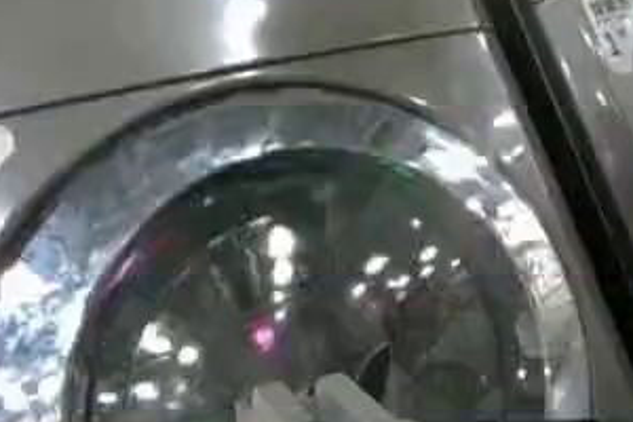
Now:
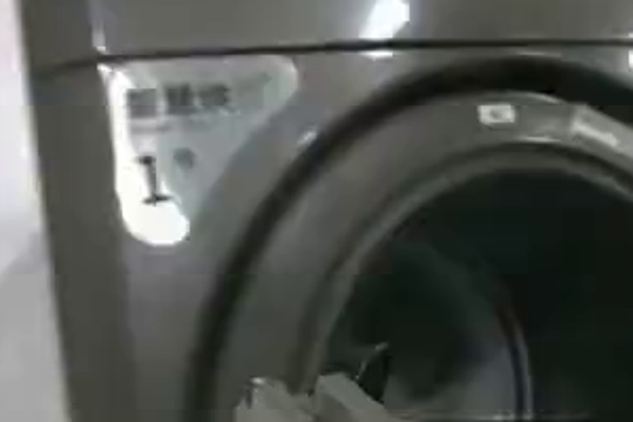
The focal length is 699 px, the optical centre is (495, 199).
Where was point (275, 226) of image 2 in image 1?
[4, 275]
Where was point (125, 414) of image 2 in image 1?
out of view
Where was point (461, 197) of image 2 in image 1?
[190, 218]
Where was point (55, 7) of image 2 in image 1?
out of view
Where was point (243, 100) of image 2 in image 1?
out of view
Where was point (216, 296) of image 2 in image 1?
out of view
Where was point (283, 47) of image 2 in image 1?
out of view
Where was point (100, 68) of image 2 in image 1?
out of view
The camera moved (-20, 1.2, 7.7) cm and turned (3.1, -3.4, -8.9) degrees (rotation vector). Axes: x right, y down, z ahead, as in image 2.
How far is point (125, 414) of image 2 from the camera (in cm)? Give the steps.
Same point in image 1: out of view, so can't triangulate
Depth by eye: about 41.8 cm
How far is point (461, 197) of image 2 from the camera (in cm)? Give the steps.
Same point in image 1: (190, 218)
Lens distortion: small
With the camera's turn undone = (190, 218) rotated by (-3.1, 3.4, 8.9) degrees = (236, 212)
Disparity in x = 236 - 461 = -225 px
Pixels from centre = 236 - 495 = -259 px
Depth = (focal length * move right - pixels from centre * move ahead) / disparity = (699 * (-20) - (-259) * 7.7) / (-225) = (-13980 - (-1994.3)) / (-225) = -11985.7 / (-225) = 53.3 cm
